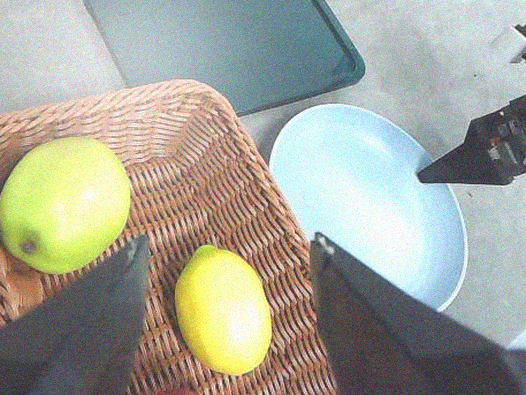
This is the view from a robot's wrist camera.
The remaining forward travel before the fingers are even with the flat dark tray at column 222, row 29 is 40.9 cm.
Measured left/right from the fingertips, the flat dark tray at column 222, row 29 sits 0.8 cm to the left.
